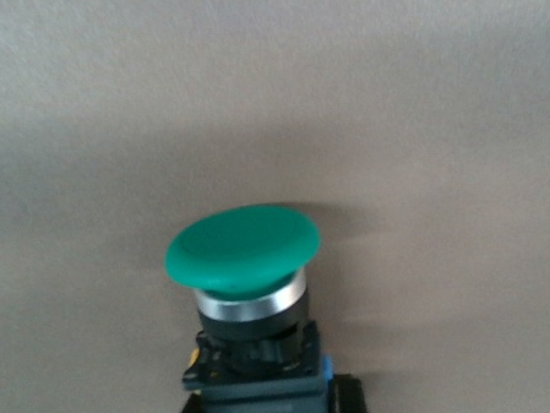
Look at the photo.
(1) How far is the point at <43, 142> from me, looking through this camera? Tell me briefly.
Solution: Maybe 13.4cm.
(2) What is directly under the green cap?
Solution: A shiny silver metal ring is directly under the green cap.
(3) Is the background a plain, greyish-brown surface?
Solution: Yes, it is.
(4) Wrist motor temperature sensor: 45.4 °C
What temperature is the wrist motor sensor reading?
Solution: 45.4 °C
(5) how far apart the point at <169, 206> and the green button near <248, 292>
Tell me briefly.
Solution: ~4.0cm
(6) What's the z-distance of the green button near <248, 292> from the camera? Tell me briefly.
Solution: Close to 11.2cm.
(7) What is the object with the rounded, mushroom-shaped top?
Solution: A push button
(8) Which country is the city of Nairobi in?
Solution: Nairobi is in Kenya.
